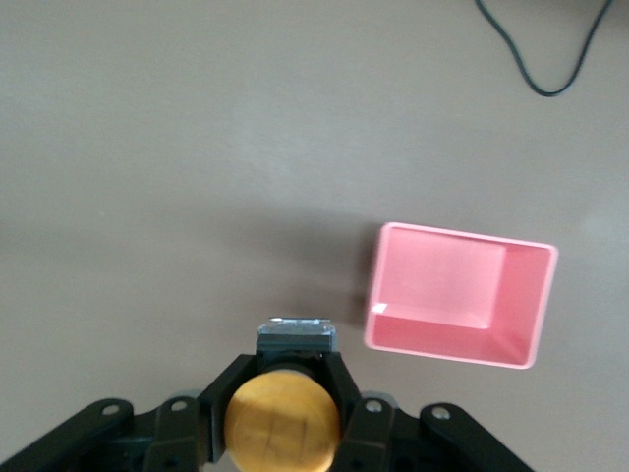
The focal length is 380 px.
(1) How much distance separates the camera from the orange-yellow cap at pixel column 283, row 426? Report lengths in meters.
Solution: It's about 0.120 meters away.
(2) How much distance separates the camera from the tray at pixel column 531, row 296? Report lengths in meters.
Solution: It's about 0.334 meters away.
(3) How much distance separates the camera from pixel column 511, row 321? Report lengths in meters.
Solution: It's about 0.357 meters away.
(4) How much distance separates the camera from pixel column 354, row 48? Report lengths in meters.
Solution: It's about 0.360 meters away.
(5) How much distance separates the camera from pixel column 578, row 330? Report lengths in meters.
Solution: It's about 0.393 meters away.
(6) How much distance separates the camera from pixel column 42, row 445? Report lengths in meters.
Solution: It's about 0.095 meters away.
